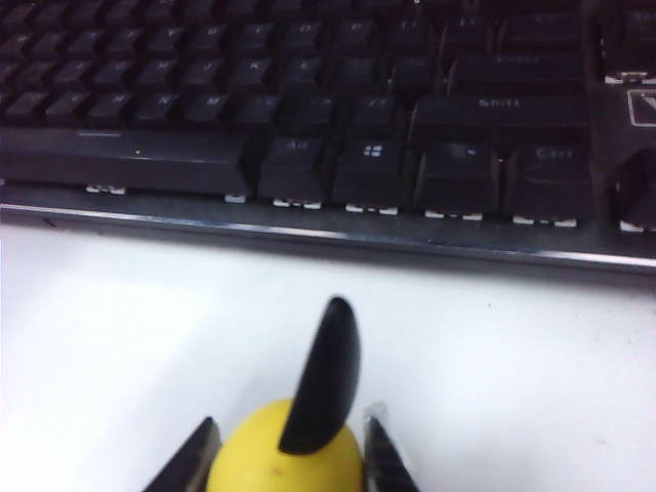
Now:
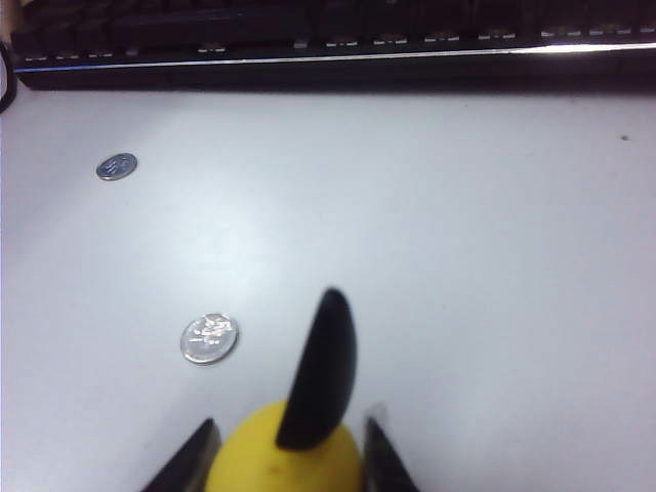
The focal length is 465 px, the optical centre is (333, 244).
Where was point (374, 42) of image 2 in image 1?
[347, 207]
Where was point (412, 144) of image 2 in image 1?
[402, 391]
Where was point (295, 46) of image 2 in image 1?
[227, 200]
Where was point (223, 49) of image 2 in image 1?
[122, 192]
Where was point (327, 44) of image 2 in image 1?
[275, 203]
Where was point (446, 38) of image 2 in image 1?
[457, 218]
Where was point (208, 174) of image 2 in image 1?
[86, 428]
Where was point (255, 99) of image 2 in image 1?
[177, 260]
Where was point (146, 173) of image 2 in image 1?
out of view
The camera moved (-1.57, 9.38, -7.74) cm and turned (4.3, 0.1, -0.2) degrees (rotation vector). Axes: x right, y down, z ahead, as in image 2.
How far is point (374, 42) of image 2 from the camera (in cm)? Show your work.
Same point in image 1: (347, 207)
Lens distortion: small
Without the rotation = (347, 207) rotated by (-4.3, -0.1, 0.2) degrees = (346, 242)
Parallax in y = 242 - 42 = 200 px
Pixels from centre = 242 - 244 = -2 px
Depth = (focal length * move down - pixels from centre * move ahead) / parallax = (465 * 9.38 - (-2) * (-7.74)) / 200 = (4361.7 - 15.48) / 200 = 4346.22 / 200 = 21.7 cm
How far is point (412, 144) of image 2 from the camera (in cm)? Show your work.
Same point in image 1: (402, 391)
Lens distortion: small
Without the rotation = (402, 391) rotated by (-4.3, -0.1, 0.2) degrees = (402, 431)
Parallax in y = 431 - 144 = 287 px
Pixels from centre = 431 - 244 = 187 px
Depth = (focal length * move down - pixels from centre * move ahead) / parallax = (465 * 9.38 - 187 * (-7.74)) / 287 = (4361.7 - (-1447.38)) / 287 = 5809.08 / 287 = 20.2 cm
